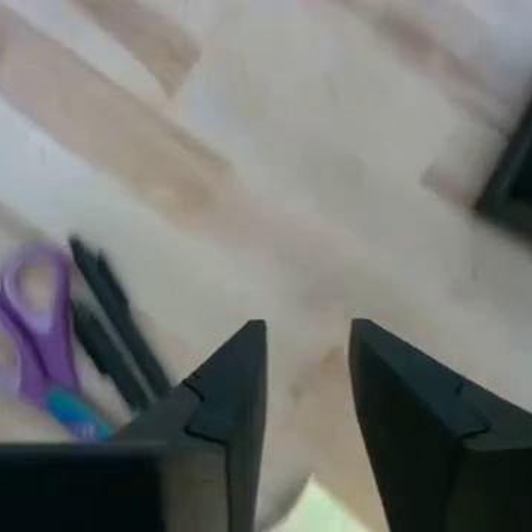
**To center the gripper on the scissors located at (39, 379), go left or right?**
Left, no doubt.

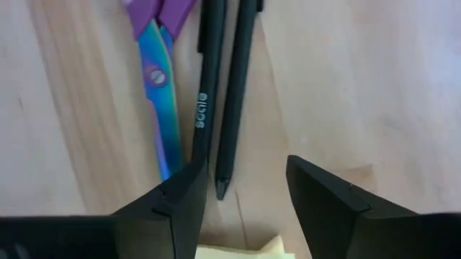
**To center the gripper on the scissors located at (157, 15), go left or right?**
Left, no doubt.

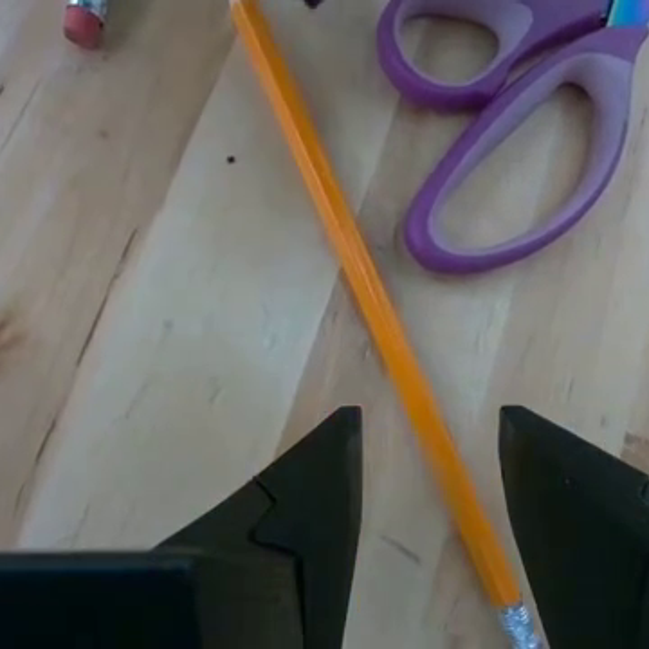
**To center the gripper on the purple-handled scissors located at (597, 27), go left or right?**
Right, no doubt.

